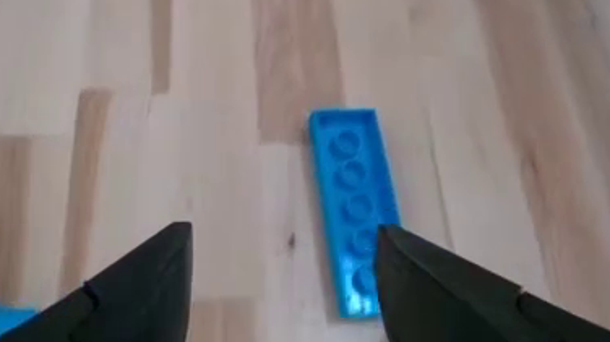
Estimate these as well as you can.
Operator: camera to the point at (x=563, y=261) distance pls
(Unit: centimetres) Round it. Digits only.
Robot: 27
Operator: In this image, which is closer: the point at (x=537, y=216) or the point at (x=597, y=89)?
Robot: point at (x=537, y=216)
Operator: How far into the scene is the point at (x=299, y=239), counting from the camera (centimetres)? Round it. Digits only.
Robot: 24
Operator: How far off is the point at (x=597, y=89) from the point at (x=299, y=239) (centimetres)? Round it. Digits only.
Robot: 20
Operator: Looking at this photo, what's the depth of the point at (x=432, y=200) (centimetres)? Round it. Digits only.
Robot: 27
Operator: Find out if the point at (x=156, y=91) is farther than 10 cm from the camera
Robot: Yes
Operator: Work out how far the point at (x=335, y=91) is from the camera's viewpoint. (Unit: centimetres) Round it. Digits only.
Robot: 28
